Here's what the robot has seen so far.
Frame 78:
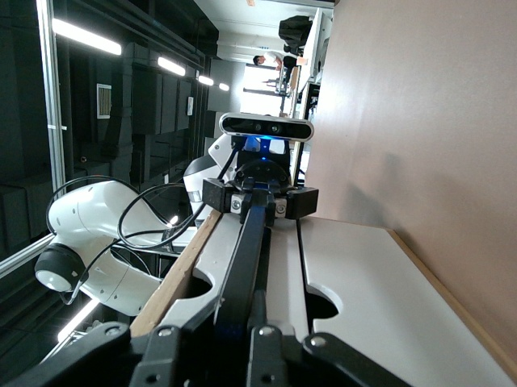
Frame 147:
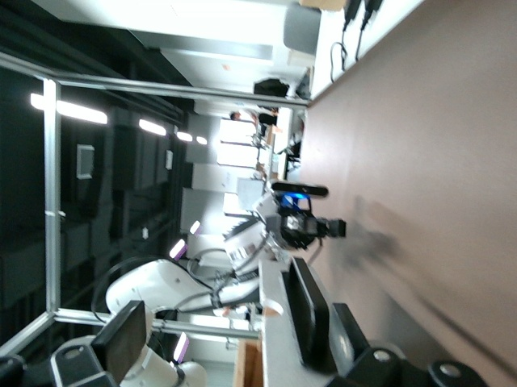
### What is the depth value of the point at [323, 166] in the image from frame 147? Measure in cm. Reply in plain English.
About 96.4 centimeters from the camera.

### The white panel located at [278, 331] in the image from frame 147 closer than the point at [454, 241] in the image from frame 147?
Yes.

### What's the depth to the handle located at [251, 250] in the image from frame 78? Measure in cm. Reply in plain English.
The depth is 18.2 centimeters.

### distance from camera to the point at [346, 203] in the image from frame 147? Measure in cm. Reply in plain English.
I'd estimate 68.9 centimeters.

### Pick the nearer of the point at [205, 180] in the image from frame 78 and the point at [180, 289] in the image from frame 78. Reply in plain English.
Looks like the point at [180, 289] in the image from frame 78.

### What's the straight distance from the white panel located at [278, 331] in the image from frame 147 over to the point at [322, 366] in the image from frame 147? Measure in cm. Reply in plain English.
Straight line: 4.6 centimeters.

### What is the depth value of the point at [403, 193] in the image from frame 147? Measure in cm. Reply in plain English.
The camera is 43.2 centimeters from the point at [403, 193] in the image from frame 147.

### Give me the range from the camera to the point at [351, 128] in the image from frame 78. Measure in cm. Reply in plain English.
Depth: 64.2 centimeters.

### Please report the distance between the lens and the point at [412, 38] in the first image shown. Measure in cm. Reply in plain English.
Roughly 38.1 centimeters from the viewpoint.

